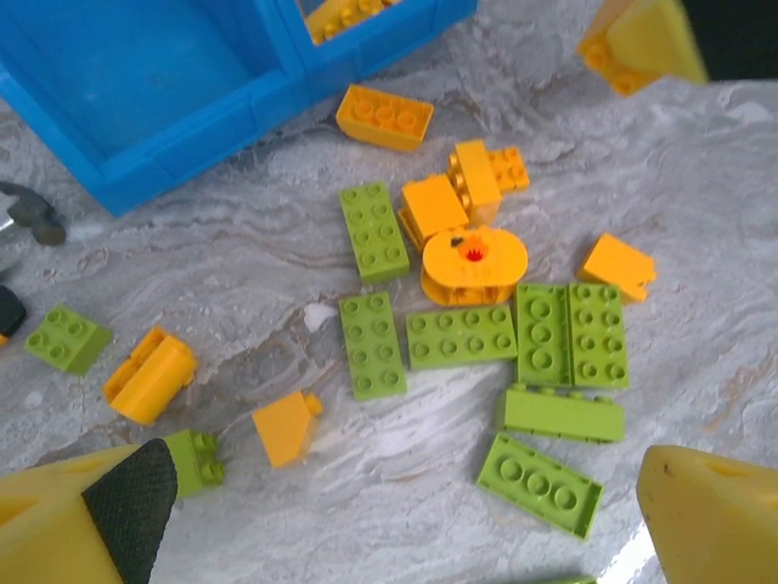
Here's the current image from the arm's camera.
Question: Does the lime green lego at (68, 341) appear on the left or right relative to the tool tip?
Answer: left

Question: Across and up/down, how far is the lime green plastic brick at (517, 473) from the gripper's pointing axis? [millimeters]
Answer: 66 mm to the right / 135 mm down

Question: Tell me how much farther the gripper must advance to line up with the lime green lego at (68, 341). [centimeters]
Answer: 17.1 cm

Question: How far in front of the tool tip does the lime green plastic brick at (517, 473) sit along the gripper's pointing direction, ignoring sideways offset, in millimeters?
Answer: 129 mm

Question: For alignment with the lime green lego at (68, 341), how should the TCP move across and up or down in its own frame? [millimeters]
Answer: 198 mm to the left / 76 mm down

